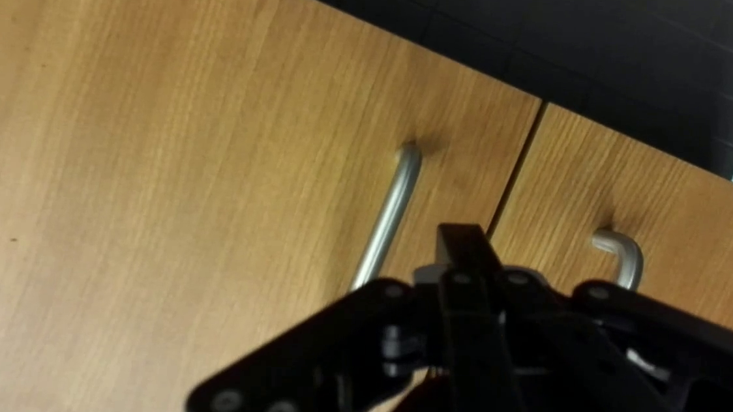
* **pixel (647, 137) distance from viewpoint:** 561 millimetres.
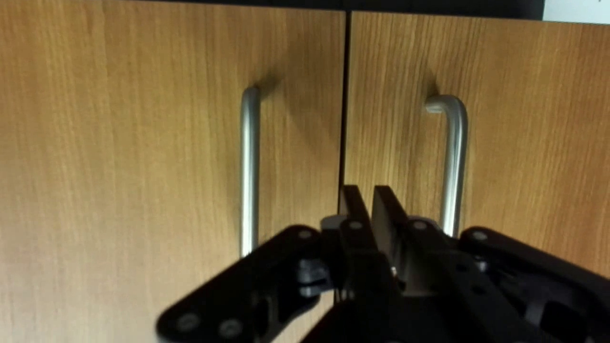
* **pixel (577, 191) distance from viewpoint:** 221 millimetres.
